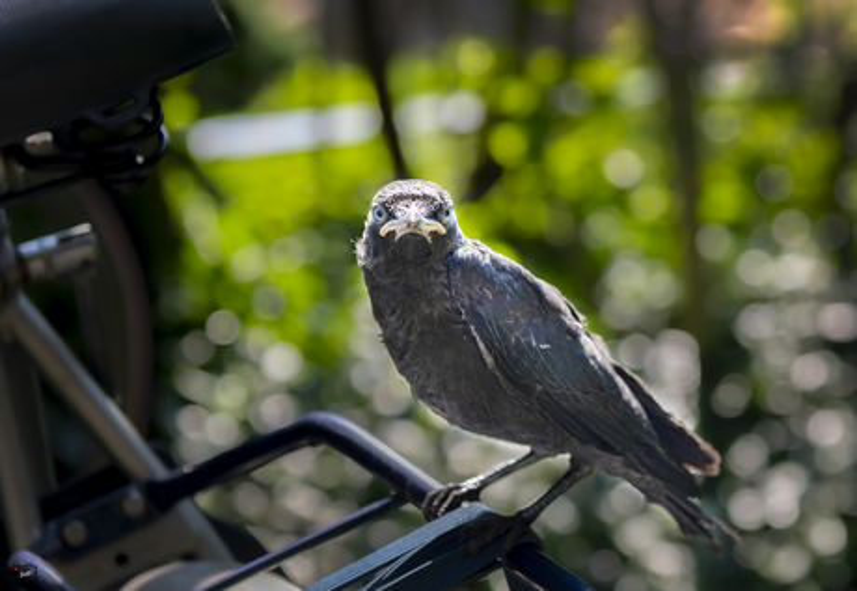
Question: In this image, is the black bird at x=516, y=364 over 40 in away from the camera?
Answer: No

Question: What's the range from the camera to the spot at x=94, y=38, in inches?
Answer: 26.2 in

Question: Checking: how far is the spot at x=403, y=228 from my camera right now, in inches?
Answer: 24.7 in

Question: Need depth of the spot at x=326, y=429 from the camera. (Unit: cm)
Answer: 88.3 cm

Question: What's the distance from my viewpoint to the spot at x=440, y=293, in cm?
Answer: 67.5 cm

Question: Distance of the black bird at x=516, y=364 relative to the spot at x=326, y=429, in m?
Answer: 0.227 m

